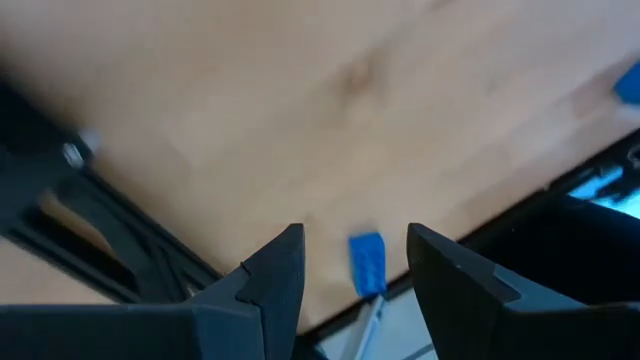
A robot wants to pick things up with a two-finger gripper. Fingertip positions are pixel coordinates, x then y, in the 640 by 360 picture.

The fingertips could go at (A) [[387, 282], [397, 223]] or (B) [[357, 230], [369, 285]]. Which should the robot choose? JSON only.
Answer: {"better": "B", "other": "slips"}

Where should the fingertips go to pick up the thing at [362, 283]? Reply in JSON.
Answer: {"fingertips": [[339, 265], [388, 253]]}

